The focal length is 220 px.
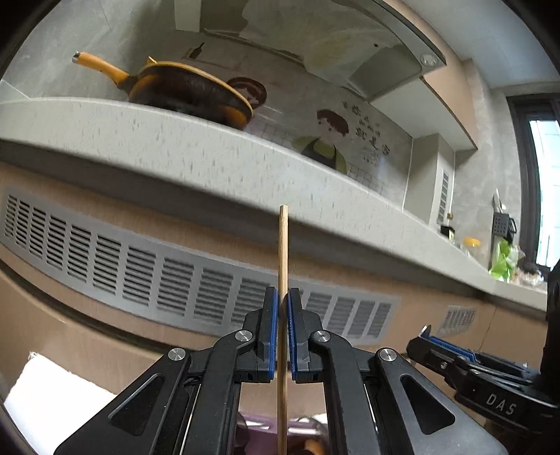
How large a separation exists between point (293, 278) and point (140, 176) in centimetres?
17.2

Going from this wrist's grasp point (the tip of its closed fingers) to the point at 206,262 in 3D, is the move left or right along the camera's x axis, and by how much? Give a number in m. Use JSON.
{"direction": "left", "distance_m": 0.065}

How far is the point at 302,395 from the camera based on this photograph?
0.787 feet

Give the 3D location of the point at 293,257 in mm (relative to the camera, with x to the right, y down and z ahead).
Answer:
(12, 21, 207)

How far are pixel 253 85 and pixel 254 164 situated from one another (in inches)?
29.74

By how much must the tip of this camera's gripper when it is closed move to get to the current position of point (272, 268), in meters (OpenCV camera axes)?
(-0.008, -0.004, 0.071)

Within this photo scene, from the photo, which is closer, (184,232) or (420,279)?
(184,232)

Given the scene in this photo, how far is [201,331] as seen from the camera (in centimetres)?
18.6

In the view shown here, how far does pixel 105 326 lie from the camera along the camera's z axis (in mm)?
161

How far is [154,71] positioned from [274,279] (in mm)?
400

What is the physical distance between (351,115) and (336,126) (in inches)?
4.68

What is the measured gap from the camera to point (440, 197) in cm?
82.9

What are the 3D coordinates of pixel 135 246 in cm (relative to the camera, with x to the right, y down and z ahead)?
(-12.7, 0.9, 15.8)

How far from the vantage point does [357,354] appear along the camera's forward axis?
0.236 feet

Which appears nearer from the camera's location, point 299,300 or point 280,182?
point 299,300

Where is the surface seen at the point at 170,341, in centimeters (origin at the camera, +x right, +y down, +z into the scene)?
(-11.0, 10.5, 17.7)

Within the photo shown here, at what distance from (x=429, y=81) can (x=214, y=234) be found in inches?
38.59

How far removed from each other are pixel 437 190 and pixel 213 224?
105.0 cm

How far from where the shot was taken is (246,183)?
0.535 feet

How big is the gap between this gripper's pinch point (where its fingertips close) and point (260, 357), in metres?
0.058

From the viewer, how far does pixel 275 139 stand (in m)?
0.746

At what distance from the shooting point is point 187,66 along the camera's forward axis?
262 mm

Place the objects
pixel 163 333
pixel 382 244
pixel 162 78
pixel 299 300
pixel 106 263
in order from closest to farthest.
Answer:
pixel 299 300 < pixel 106 263 < pixel 163 333 < pixel 382 244 < pixel 162 78

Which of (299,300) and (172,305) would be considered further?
(172,305)

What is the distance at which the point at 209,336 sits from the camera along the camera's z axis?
19.0 centimetres

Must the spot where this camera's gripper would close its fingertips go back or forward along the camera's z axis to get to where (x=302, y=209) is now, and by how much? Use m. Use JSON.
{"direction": "forward", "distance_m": 0.050}

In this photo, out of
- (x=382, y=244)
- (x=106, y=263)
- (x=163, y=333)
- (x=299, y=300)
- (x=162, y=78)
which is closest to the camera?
(x=299, y=300)
